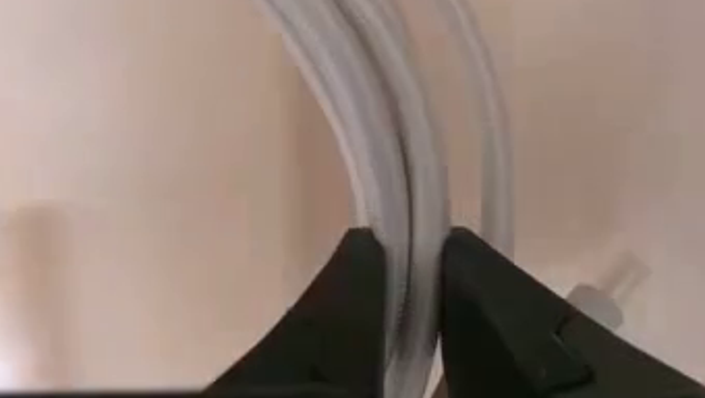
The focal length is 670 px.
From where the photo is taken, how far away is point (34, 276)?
189 millimetres

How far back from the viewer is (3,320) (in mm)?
196

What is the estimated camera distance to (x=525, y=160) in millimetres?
144

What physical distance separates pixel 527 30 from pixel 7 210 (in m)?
0.145

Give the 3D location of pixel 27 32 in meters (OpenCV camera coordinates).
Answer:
(-0.083, -0.043, 0.168)

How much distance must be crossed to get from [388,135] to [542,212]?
0.212 ft

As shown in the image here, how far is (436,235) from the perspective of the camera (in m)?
0.101

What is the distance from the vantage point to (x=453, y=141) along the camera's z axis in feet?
0.475

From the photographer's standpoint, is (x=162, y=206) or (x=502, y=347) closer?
(x=502, y=347)

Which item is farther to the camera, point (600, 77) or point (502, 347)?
point (600, 77)

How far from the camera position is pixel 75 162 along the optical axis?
174mm

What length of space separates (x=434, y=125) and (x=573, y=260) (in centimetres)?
6.8

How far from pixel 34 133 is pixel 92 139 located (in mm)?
18

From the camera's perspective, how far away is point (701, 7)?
0.127 metres

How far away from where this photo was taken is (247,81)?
15.6cm

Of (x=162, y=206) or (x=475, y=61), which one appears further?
(x=162, y=206)

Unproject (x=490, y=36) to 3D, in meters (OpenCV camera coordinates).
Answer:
(0.029, -0.034, 0.138)
